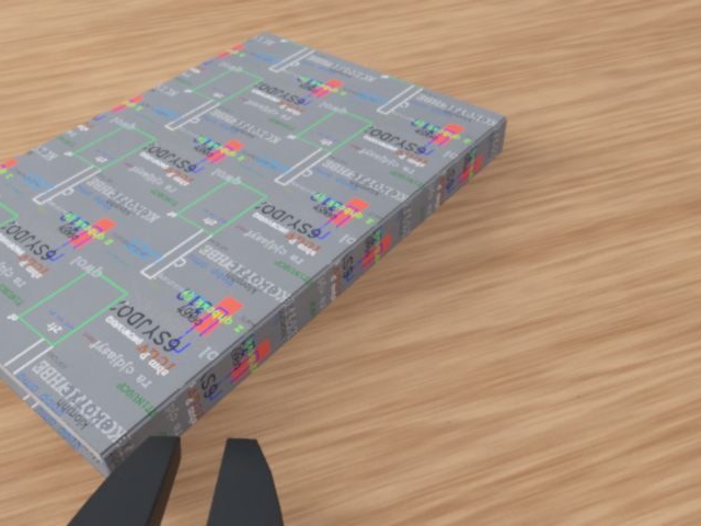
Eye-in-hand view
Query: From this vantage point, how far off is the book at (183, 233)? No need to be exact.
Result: The depth is 223 mm.
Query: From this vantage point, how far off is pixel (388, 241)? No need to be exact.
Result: The depth is 236 mm.
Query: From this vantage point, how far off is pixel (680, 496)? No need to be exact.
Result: The depth is 172 mm.
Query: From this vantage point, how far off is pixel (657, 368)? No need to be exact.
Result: The depth is 201 mm.
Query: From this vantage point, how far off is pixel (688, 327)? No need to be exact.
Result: The depth is 213 mm.
